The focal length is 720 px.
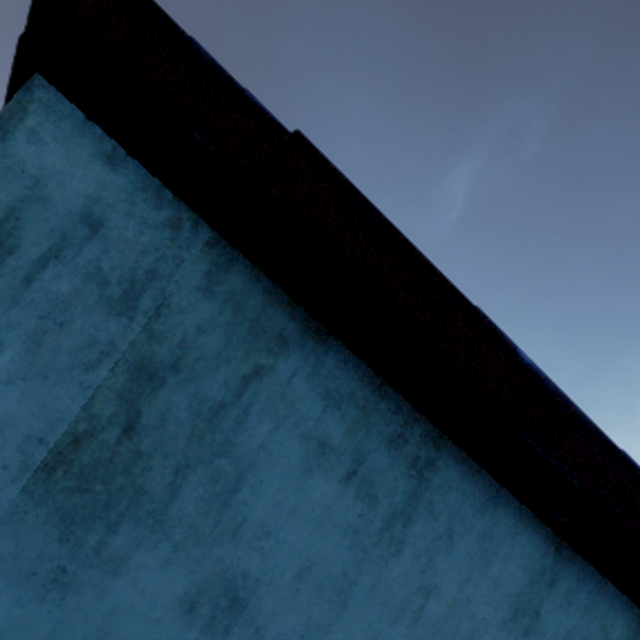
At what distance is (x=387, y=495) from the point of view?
1745 millimetres

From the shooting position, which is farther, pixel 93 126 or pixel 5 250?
pixel 93 126

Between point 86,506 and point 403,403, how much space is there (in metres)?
0.83

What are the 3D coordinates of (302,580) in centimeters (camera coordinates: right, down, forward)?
(-4, 59, 157)

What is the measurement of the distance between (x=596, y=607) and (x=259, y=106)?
154 centimetres

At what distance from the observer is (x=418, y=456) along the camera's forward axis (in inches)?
71.6

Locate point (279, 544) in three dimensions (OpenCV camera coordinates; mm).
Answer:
(-91, 503, 1567)

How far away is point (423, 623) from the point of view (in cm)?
171

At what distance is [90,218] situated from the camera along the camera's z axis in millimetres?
1524

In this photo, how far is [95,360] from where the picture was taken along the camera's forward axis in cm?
145

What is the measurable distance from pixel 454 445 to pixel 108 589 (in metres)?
0.95

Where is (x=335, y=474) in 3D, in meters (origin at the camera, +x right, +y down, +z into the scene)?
(0.03, 0.36, 1.68)

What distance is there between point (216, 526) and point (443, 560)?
61 cm

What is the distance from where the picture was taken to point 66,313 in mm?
1443

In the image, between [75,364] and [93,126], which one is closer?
[75,364]

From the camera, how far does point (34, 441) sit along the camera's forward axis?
4.40 feet

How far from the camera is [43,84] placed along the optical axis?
1543 millimetres

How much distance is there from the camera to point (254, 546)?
1534mm

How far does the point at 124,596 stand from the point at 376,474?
0.67m

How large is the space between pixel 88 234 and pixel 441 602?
1.19 meters
